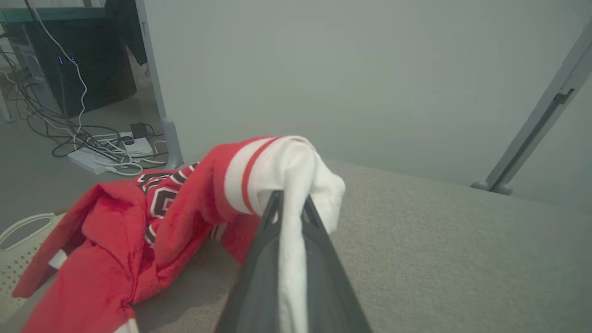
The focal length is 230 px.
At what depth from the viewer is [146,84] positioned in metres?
1.721

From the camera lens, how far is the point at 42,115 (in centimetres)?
104.1

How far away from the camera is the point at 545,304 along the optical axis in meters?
0.184

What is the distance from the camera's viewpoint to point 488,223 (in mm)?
273

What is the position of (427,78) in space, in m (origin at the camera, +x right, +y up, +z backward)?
(0.297, 0.225, -0.511)

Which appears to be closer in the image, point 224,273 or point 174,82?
point 224,273

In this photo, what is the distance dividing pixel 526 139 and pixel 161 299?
790mm

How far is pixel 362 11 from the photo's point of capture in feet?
1.541

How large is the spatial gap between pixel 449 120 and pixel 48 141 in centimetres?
159.6

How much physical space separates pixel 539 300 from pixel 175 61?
0.816m

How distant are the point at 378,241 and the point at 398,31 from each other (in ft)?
1.534

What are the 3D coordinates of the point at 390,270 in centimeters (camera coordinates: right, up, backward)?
(8.4, -8.4, -20.3)

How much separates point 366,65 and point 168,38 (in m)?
0.514

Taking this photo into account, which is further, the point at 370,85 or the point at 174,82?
the point at 174,82

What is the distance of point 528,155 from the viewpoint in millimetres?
558

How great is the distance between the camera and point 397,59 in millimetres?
505

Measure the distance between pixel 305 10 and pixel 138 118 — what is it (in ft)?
4.088

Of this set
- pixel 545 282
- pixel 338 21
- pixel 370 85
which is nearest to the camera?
pixel 545 282

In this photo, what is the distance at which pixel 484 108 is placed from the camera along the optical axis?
0.517 meters

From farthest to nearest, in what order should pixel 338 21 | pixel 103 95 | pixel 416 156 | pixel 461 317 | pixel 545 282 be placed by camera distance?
pixel 103 95
pixel 416 156
pixel 338 21
pixel 545 282
pixel 461 317

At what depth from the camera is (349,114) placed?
59.4 cm

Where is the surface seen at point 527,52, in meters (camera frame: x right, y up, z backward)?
(0.475, 0.257, -0.440)

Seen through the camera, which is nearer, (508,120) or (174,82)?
(508,120)
